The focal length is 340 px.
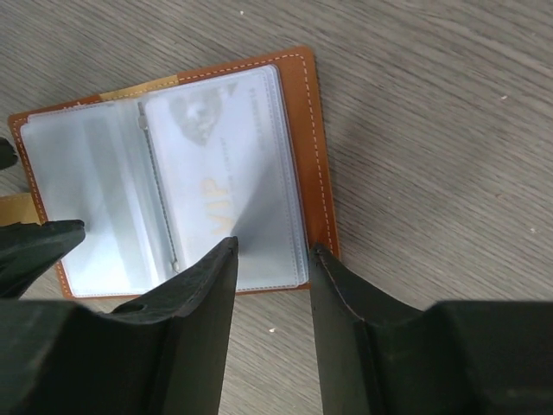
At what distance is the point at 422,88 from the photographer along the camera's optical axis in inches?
5.05

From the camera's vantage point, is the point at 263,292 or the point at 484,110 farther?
the point at 263,292

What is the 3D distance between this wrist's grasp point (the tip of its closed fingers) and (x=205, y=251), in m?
0.032

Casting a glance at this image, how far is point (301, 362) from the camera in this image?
6.75 inches

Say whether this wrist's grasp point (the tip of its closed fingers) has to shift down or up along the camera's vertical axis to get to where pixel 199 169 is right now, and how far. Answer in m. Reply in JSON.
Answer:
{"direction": "up", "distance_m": 0.035}

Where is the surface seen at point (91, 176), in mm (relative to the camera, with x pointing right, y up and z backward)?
(-90, 15, -162)

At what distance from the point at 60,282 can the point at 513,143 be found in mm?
231

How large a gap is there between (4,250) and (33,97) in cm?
8.9

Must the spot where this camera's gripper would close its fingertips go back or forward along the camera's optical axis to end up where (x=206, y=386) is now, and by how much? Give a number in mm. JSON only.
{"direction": "back", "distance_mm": 62}

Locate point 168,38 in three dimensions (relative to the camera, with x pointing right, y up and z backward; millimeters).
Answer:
(-48, 74, -146)

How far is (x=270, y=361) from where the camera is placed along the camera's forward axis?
17.6 centimetres

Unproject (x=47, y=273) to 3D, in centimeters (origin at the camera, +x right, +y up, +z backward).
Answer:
(-13.6, -3.9, -19.8)

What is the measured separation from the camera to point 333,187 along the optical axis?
0.478 ft

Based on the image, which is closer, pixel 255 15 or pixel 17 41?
pixel 255 15

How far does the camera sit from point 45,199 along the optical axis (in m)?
0.175

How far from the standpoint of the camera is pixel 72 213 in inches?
6.75

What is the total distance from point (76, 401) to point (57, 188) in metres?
0.164

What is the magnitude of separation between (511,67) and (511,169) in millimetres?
37

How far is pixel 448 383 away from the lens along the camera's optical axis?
36 mm

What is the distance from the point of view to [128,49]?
0.152 meters

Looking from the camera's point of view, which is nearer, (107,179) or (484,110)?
(484,110)

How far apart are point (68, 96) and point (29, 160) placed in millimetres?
39

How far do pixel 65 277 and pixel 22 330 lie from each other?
18.3 cm

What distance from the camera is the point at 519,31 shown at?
0.117m

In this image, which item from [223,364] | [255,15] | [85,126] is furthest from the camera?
[85,126]

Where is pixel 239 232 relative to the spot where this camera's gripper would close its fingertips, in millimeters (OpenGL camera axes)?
(-14, 7, -2)

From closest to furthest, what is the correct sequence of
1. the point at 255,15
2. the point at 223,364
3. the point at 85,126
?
the point at 223,364
the point at 255,15
the point at 85,126
